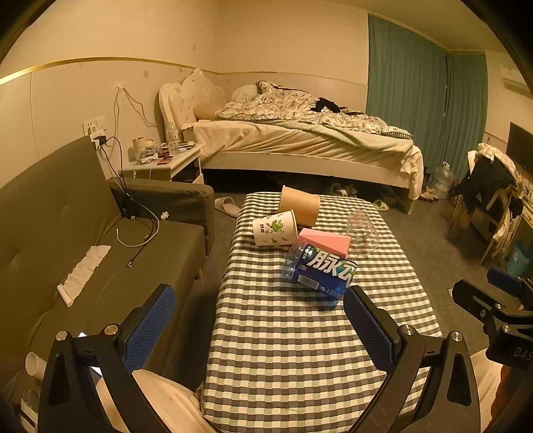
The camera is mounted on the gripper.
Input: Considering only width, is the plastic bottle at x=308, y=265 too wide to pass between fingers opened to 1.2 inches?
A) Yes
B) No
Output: A
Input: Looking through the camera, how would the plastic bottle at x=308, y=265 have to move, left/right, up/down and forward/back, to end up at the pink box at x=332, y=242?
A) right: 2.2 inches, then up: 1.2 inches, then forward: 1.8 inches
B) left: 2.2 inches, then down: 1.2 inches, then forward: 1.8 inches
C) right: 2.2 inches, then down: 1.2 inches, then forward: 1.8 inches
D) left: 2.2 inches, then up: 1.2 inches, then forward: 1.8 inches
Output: A
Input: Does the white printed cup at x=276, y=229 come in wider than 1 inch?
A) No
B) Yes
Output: B
